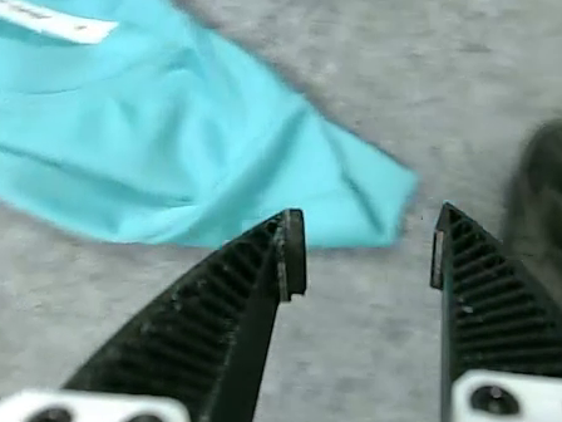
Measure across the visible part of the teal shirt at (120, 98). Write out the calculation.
Actual size: about 8.8 cm
Edge pixels: (27, 212), (189, 15)
Apparent size = sqrt((189 - 27)^2 + (212 - 15)^2) = 255 px
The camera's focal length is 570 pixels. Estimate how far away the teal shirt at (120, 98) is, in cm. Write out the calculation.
Depth = focal length * actual size / apparent size = 570 * 8.8 / 255 = 19.7 cm
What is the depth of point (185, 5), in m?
0.22
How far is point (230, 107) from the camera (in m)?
0.21
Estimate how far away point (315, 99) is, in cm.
22.3
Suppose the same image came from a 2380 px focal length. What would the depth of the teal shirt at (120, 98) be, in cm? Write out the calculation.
Depth = focal length * actual size / apparent size = 2380 * 8.8 / 255 = 82.1 cm
